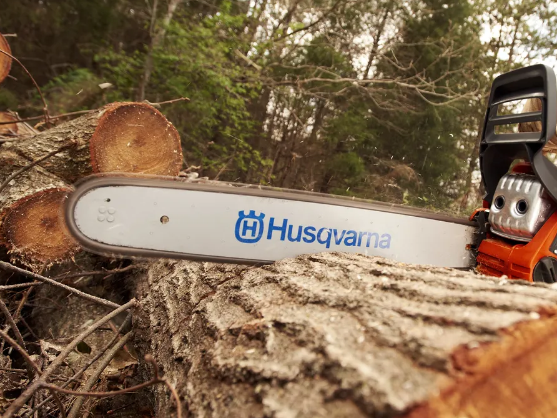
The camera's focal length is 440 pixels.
> Depth to the spot at pixel (532,245), please. No need to be exact. Write numbers in words.
fifty-six centimetres
> is the stacked log at pixel (57,174) more distant from the lens than the spot at pixel (192,237)
yes
> In three-dimensional space, how far apart are the chainsaw guide bar at pixel (255,223) and the stacked log at pixel (57,174)? No need to be exact. Write numbers in words.
fifty-seven centimetres
> the chainsaw guide bar at pixel (255,223) further than 100 centimetres from cam
no
> Which is closer to the camera if you compare the spot at pixel (87,310) and the spot at pixel (546,192)?
the spot at pixel (546,192)
